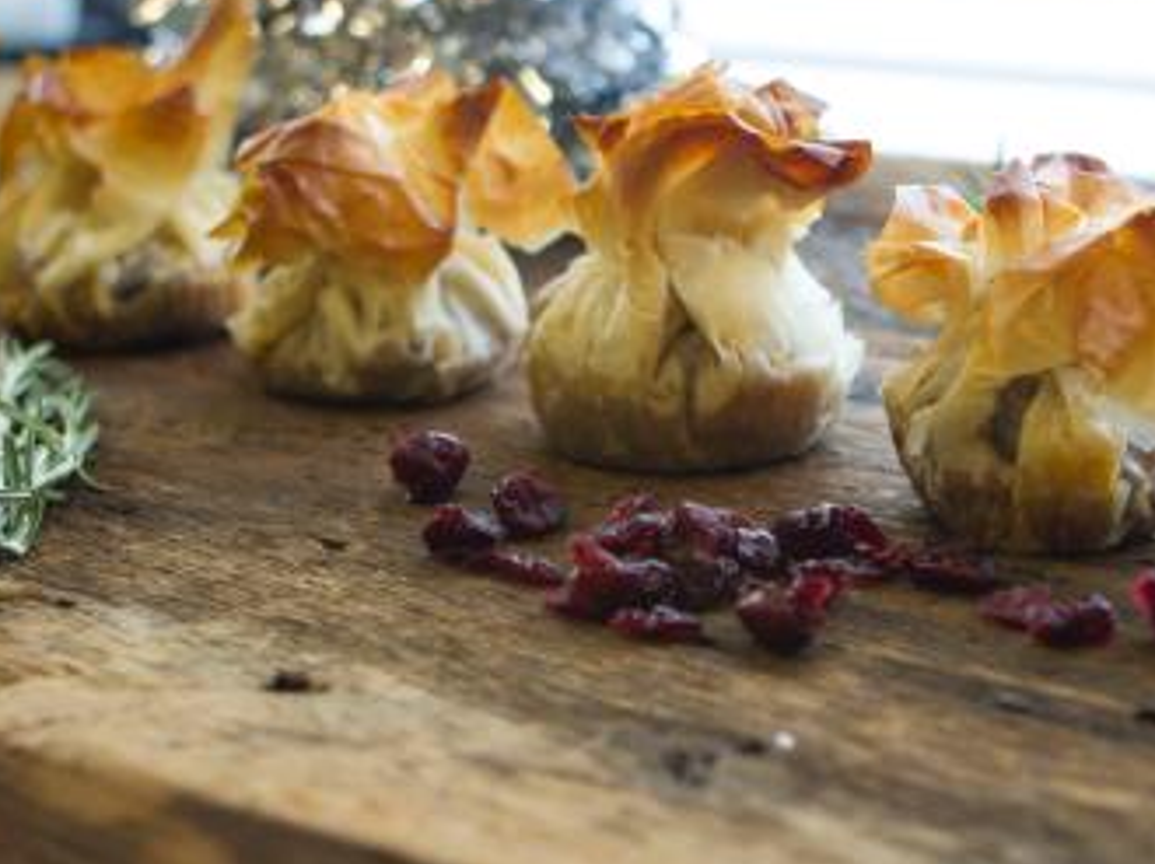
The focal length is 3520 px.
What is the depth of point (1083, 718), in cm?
46.6
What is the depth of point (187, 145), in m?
0.64
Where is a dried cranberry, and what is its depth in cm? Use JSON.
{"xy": [607, 582], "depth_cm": 50.0}
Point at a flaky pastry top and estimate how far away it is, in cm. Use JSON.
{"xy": [1065, 281], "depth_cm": 51.4}
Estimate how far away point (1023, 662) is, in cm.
48.5
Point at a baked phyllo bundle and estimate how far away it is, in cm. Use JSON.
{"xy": [698, 285], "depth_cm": 56.1}
